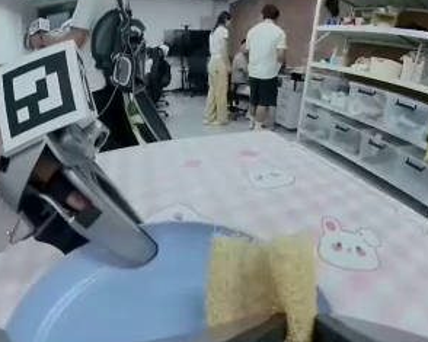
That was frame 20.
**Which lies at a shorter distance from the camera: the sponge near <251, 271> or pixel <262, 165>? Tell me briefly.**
The closer one is the sponge near <251, 271>.

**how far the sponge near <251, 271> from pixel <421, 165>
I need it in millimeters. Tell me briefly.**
Looks like 1826mm.

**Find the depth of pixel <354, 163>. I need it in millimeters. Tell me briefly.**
Roughly 2046mm.

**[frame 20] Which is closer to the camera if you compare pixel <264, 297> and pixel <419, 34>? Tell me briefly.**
Pixel <264, 297> is closer.

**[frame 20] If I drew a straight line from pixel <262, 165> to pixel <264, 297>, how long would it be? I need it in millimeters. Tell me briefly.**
The distance is about 314mm.

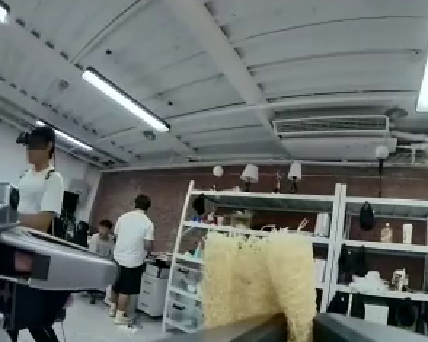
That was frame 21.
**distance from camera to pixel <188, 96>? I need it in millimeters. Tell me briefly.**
Looks like 2865mm.

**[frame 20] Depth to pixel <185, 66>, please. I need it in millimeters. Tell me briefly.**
5539mm, roughly.

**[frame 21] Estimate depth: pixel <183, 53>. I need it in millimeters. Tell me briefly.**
The depth is 2191mm.

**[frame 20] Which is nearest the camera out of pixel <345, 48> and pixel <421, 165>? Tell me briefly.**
That would be pixel <421, 165>.

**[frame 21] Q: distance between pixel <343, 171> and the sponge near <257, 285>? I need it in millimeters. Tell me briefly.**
Roughly 2843mm.

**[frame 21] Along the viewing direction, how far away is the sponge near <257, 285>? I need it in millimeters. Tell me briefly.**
Estimated at 104mm.

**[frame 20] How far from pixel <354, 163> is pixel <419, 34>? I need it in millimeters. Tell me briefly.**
1422mm

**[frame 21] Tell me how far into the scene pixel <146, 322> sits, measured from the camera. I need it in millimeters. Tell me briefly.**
It's roughly 2678mm from the lens.

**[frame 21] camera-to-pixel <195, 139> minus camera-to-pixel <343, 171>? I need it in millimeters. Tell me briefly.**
Depth difference is 1472mm.

